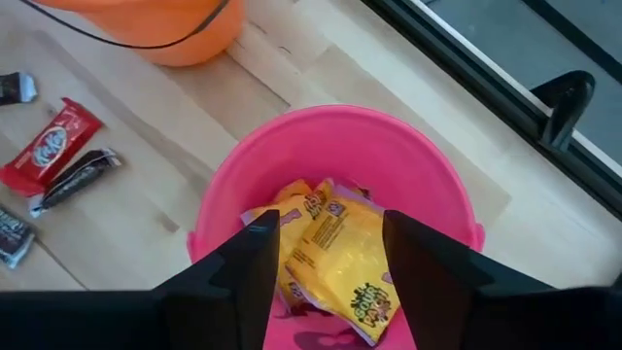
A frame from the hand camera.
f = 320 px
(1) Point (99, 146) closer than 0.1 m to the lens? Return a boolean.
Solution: false
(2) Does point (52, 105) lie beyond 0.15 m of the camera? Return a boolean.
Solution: true
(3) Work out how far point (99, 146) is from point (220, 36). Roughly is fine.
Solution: 0.14 m
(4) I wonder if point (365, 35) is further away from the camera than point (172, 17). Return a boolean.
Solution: true
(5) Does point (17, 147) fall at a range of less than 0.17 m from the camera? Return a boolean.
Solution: false
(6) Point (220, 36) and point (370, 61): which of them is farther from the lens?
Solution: point (370, 61)
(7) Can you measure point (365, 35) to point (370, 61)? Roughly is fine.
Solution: 0.03 m
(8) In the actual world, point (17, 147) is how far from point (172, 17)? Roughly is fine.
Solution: 0.21 m
